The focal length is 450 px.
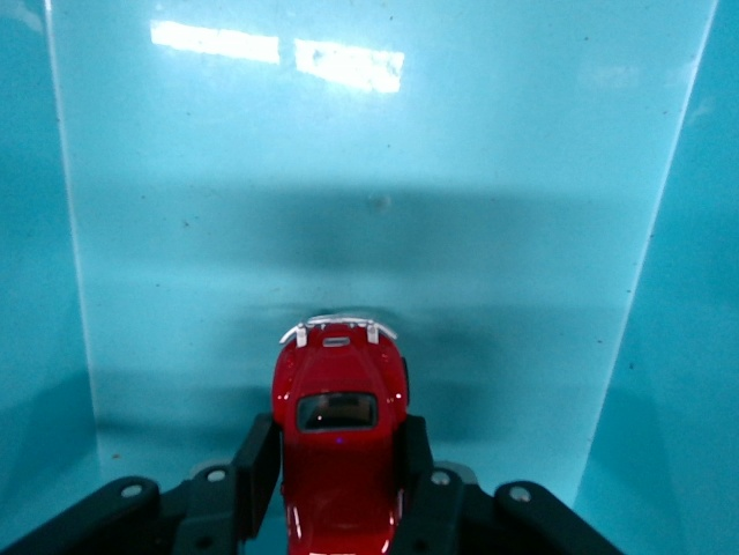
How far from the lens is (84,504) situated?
10.5 centimetres

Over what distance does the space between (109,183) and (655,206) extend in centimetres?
20.1

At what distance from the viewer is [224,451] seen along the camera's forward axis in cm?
19.2

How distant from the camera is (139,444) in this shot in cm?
18.9

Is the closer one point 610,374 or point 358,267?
point 358,267

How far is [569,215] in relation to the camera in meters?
0.169

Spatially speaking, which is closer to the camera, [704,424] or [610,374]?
[704,424]

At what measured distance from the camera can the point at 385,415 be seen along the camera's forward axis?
130 millimetres

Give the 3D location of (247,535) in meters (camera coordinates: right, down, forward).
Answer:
(-0.035, 0.071, 0.123)

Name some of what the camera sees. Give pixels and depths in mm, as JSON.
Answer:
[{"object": "toy", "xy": [337, 383], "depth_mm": 131}, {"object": "box floor", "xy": [348, 174], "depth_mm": 158}, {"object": "box walls", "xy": [693, 348], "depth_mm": 156}]

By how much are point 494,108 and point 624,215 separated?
66mm

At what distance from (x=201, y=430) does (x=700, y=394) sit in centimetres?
19.1

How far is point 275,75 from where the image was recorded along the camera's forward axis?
147 mm

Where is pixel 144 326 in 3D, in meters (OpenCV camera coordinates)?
(-0.088, 0.018, 0.172)

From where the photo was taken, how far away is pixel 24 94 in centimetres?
13.5

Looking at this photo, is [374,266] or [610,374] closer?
[374,266]

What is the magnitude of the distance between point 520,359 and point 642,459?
6.1 cm

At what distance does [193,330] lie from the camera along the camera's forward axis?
0.173 m
